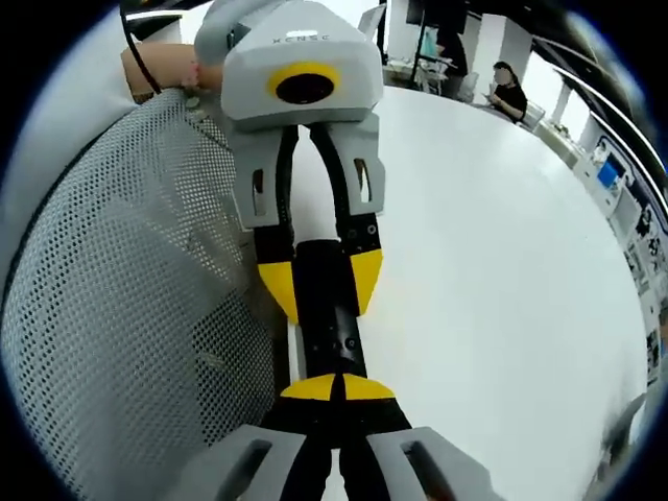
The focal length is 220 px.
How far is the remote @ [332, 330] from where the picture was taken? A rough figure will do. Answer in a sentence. In this image, the depth of the remote @ [332, 330] is roughly 14cm.
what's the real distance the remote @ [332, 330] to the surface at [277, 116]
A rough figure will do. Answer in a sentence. The direct distance between the remote @ [332, 330] and the surface at [277, 116] works out to 13cm.
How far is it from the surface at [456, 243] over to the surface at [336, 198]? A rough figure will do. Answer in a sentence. The estimated distance from the surface at [336, 198] to the surface at [456, 243] is 14cm.
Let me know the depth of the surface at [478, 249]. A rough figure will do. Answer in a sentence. From the lens, the surface at [478, 249] is about 20cm away.
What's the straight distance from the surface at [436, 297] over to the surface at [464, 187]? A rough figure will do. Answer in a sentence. Measured point to point, the surface at [436, 297] and the surface at [464, 187] are 19cm apart.
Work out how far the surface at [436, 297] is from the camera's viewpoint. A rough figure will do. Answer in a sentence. The z-distance from the camera to the surface at [436, 297] is 17cm.
